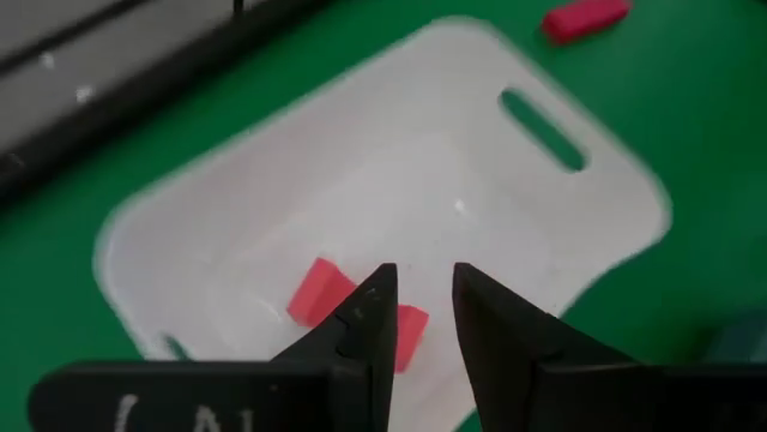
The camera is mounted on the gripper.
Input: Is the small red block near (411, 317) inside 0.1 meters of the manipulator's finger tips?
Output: yep
